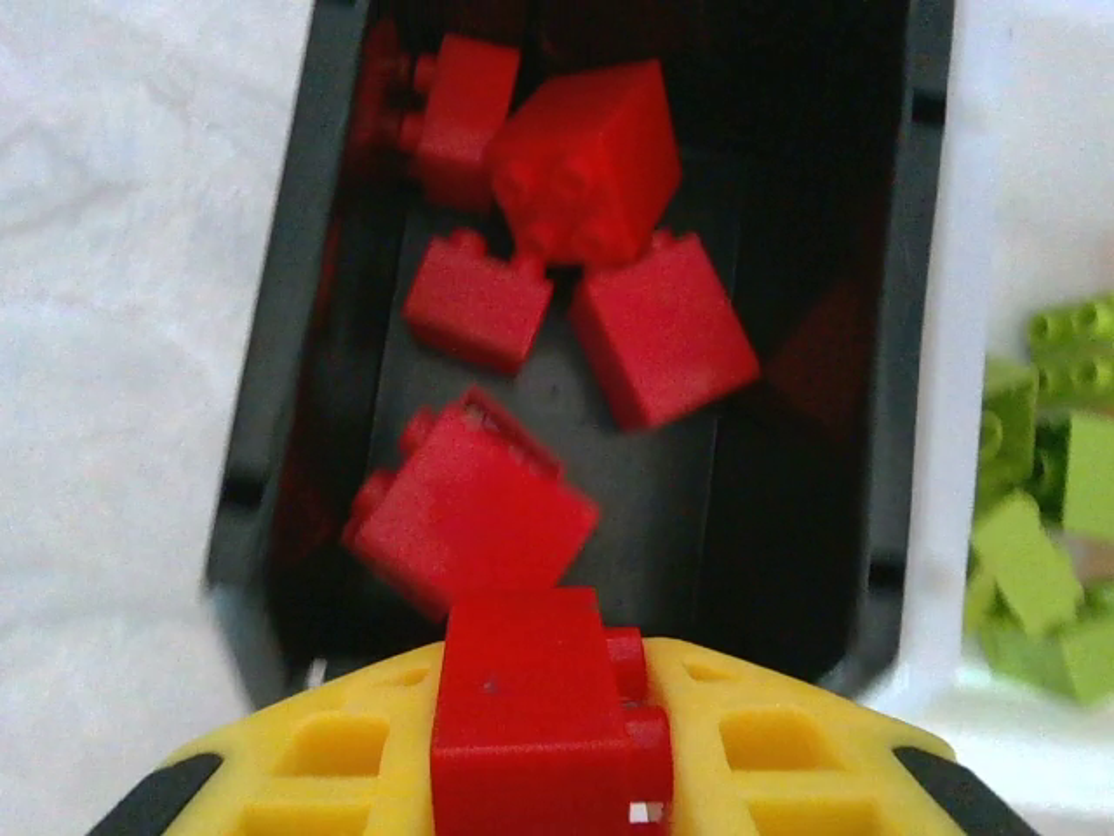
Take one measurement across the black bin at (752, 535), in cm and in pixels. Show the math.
True size ≈ 11.9 cm
Edges: (248, 351), (918, 351)
Size in the image = 918 − 248 = 670 px
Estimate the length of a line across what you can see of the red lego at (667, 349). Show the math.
True size ≈ 3.8 cm
Edges: (628, 267), (696, 408)
Size in the image = √((696 − 628)² + (408 − 267)²) = 157 px
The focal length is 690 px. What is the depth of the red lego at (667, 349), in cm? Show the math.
Depth = focal length × true size ÷ size in the image = 690 × 3.8 ÷ 157 = 16.7 cm
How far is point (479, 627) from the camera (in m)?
0.078
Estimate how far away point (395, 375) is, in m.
0.190
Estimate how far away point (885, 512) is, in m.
0.123
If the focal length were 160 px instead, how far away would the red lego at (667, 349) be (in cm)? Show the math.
Depth = focal length × true size ÷ size in the image = 160 × 3.8 ÷ 157 = 3.9 cm
